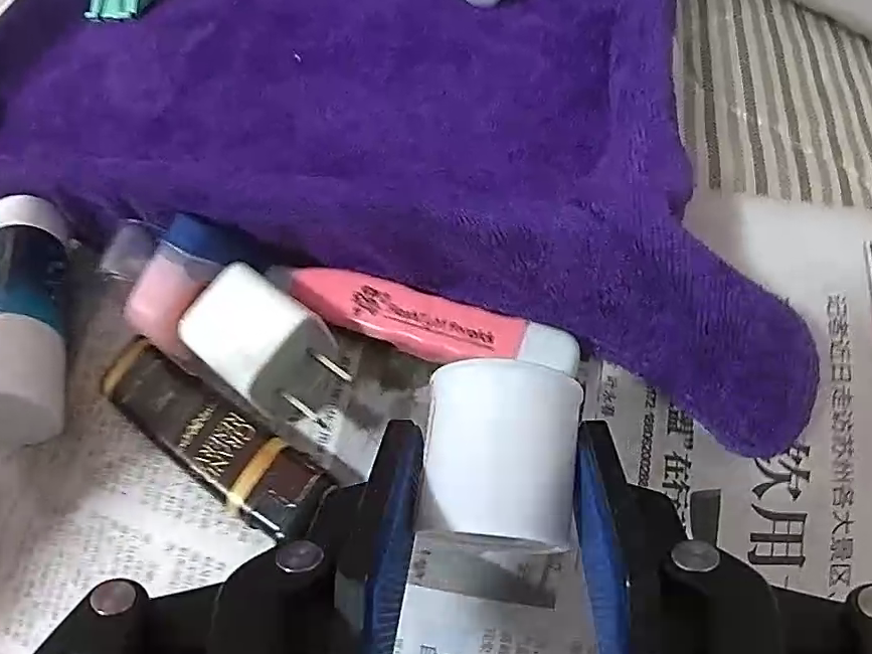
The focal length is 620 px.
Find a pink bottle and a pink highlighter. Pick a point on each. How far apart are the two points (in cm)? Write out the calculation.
Pink bottle: at (163, 293), depth ~ 14.0 cm
Pink highlighter: at (424, 328), depth ~ 15.3 cm
Difference in the image plane ~ 6.7 cm
Depth difference = 15.3 - 14.0 = 1.3 cm
Total distance = sqrt(difference in the image plane**2 + depth difference**2) = sqrt(6.7**2 + 1.3**2) = 6.8 cm
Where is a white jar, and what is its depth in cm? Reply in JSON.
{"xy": [500, 449], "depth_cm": 10.6}
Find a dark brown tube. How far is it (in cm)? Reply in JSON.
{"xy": [213, 439], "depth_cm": 14.1}
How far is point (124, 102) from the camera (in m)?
0.221
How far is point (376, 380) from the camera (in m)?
0.159
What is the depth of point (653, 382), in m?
0.150
